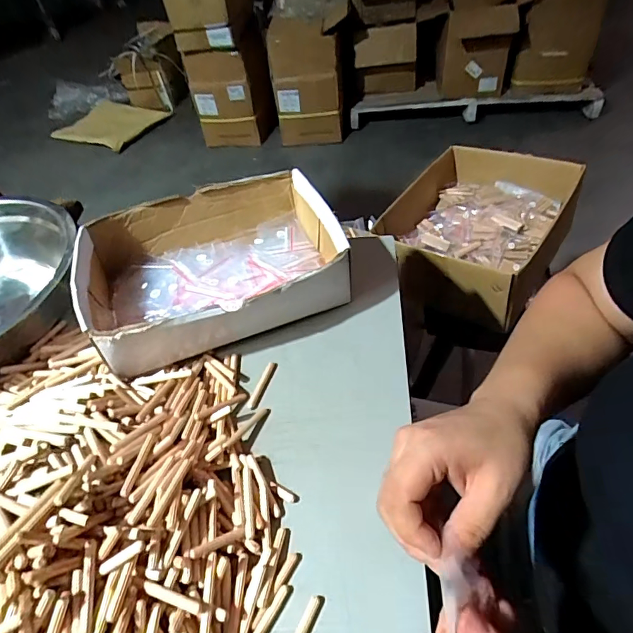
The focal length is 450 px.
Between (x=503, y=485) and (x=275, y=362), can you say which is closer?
(x=503, y=485)

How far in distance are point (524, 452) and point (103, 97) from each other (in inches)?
110.42

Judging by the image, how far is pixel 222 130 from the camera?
2.131 metres

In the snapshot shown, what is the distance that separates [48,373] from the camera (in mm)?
399

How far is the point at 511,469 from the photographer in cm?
26.1

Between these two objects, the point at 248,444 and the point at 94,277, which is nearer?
the point at 248,444

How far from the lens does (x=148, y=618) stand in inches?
10.50

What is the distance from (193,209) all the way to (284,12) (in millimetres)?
1760

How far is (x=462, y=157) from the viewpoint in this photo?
882mm

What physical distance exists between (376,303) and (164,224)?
0.819 ft

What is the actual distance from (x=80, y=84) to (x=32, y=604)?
9.011 feet

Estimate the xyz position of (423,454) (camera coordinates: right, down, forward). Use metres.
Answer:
(0.060, 0.078, 0.255)

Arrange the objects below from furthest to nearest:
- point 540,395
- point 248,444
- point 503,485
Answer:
point 248,444 → point 540,395 → point 503,485

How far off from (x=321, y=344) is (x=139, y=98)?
2462mm

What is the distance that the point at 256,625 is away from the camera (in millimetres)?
283

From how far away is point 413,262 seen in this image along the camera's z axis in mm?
694

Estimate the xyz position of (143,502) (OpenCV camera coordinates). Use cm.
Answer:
(-11.4, 12.3, 29.8)

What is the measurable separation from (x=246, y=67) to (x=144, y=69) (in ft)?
2.300

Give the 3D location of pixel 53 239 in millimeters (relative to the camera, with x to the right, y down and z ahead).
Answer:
(-299, -87, 516)

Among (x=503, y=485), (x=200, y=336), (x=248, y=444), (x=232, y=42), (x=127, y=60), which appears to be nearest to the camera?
(x=503, y=485)

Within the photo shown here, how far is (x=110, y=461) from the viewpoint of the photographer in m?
0.316

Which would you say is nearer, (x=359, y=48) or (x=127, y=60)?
(x=359, y=48)

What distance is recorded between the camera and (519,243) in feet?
2.444
